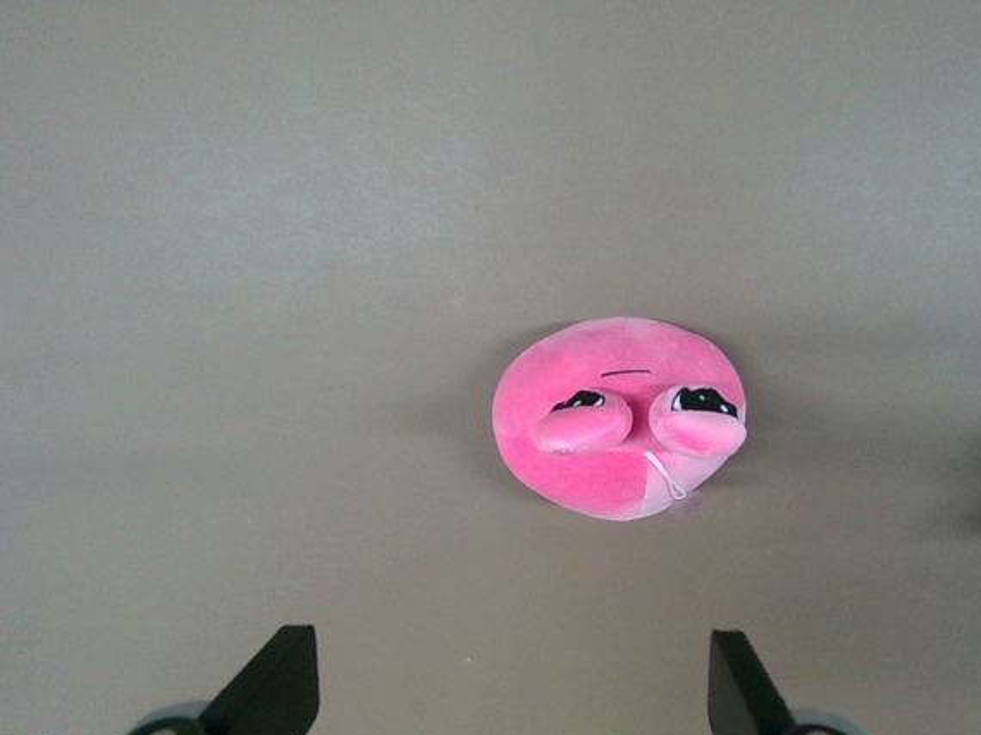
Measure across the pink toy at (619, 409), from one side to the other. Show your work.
True size ~ 14.7 cm
Edge pixels: (619, 319), (619, 518)
Apparent size = 518 - 319 = 199 px
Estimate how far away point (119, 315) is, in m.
0.583
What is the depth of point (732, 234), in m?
0.542
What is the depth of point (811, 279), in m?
0.547
